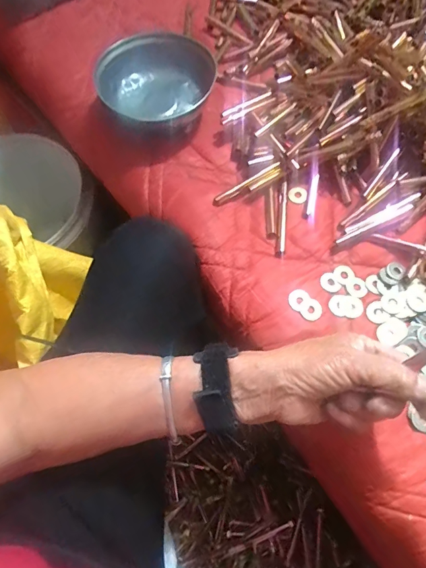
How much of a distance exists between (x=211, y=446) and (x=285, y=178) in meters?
0.490

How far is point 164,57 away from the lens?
0.500 metres

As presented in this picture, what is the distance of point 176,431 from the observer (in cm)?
30.4

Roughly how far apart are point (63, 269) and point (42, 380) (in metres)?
0.252

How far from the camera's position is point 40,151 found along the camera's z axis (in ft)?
2.460

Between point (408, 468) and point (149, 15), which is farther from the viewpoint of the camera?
point (149, 15)

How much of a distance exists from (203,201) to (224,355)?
20.1 centimetres

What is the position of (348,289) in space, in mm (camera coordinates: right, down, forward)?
(138, 6, 395)

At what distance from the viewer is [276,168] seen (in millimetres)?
444

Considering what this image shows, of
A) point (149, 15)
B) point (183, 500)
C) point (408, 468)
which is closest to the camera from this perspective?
point (408, 468)

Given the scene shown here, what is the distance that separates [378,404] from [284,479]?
43.3 cm

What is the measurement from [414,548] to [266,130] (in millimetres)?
421

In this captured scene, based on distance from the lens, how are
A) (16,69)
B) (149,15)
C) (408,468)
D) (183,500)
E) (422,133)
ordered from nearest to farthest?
1. (408,468)
2. (422,133)
3. (149,15)
4. (183,500)
5. (16,69)

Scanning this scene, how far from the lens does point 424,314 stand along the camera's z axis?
38.0 centimetres

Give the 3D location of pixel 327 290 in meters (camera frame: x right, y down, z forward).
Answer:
(0.118, 0.007, 0.401)

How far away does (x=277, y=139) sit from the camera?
1.444 feet

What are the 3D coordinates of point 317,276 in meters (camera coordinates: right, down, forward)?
(0.110, -0.007, 0.407)

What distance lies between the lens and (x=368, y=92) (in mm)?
405

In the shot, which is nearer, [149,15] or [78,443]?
[78,443]

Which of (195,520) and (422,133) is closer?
(422,133)

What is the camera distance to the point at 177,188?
44.2cm

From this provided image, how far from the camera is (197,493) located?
0.658m

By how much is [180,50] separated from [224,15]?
127mm
